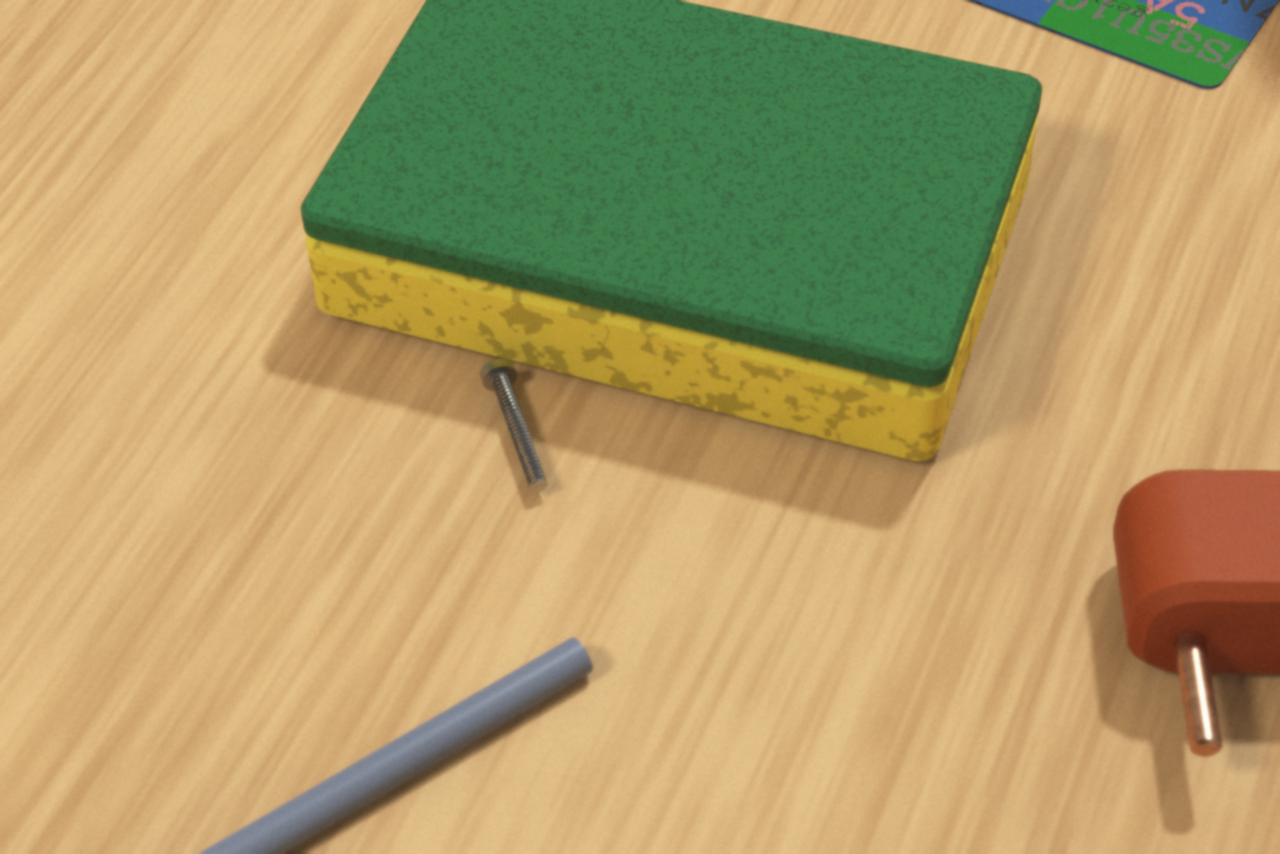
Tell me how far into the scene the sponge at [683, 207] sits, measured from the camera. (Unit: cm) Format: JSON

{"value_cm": 36.5}

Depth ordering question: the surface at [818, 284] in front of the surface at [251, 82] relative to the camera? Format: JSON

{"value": true}

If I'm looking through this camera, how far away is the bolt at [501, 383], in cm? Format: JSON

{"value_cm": 36.9}

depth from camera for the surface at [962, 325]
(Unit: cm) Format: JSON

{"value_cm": 35.0}

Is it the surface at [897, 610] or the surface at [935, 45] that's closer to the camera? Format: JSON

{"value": "surface at [897, 610]"}

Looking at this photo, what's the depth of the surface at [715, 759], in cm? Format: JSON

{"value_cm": 32.9}

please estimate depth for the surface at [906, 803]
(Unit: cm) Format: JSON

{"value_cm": 32.4}

